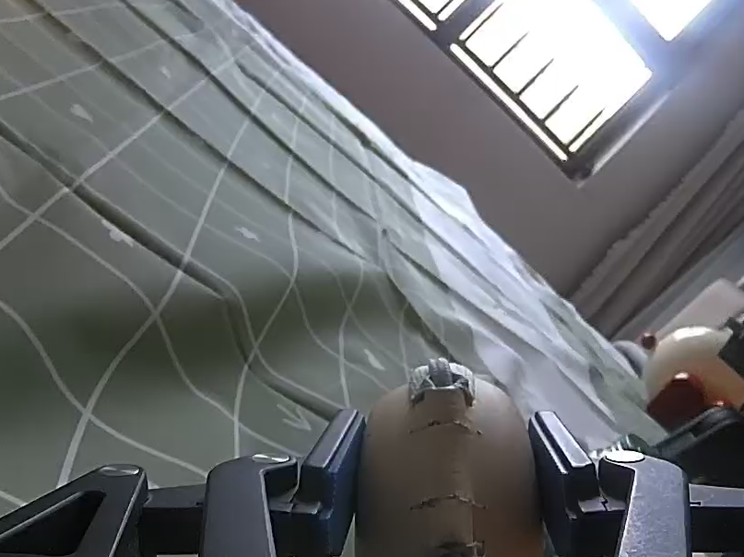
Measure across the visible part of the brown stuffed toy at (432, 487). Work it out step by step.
Real size: about 3.1 cm
Edge pixels: (357, 489), (535, 485)
Size in pixels = sqrt((535 - 357)^2 + (489 - 485)^2) = 178 px
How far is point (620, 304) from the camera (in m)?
2.39
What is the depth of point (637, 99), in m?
2.41
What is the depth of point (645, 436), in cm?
89.4
